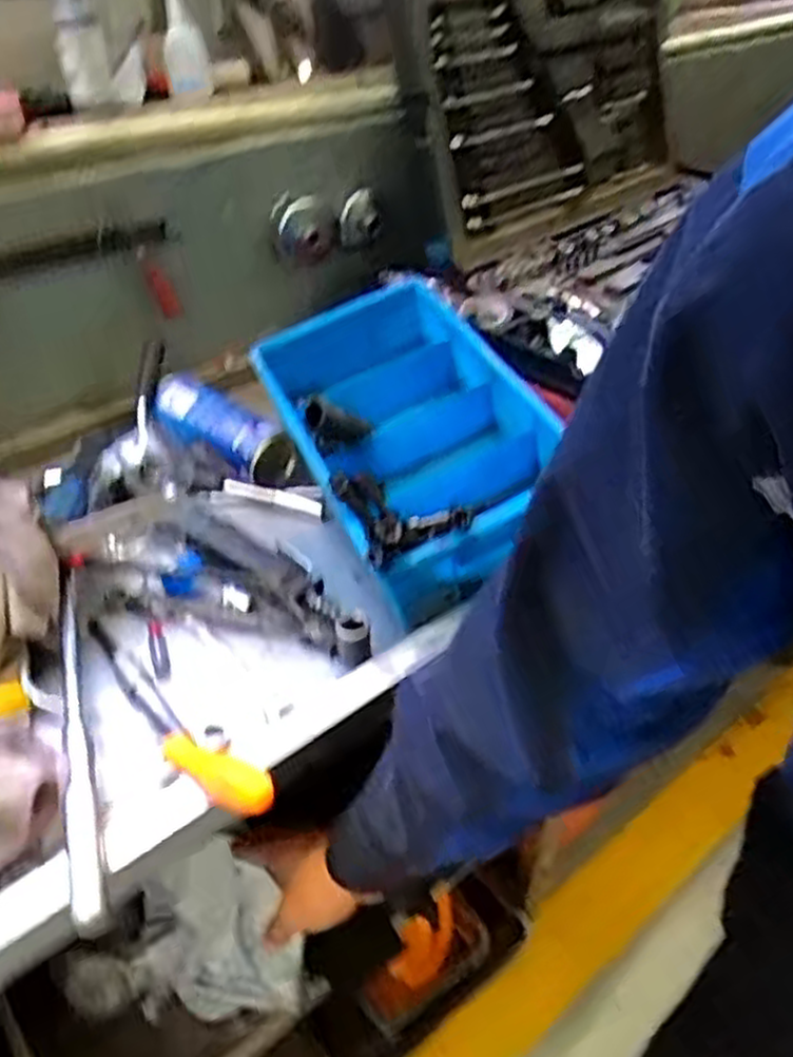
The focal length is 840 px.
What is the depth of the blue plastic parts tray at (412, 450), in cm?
79.7
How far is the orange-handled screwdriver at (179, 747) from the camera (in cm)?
60.7
